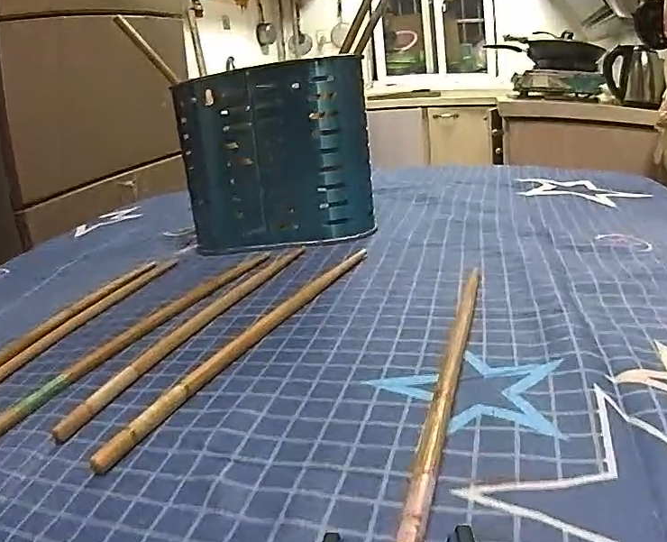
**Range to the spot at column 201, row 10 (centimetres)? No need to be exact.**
approx. 250 cm

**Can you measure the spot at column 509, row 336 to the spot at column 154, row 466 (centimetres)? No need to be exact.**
approx. 16 cm

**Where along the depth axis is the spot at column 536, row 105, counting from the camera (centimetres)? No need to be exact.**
approx. 145 cm

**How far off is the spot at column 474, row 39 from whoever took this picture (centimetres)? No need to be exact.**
approx. 329 cm

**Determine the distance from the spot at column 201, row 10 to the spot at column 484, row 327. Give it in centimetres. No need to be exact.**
approx. 272 cm

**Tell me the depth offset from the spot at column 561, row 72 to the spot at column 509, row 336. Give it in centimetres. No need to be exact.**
approx. -167 cm

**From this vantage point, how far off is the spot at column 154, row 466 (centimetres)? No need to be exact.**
approx. 17 cm

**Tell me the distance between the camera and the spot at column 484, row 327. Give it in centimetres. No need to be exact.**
approx. 25 cm

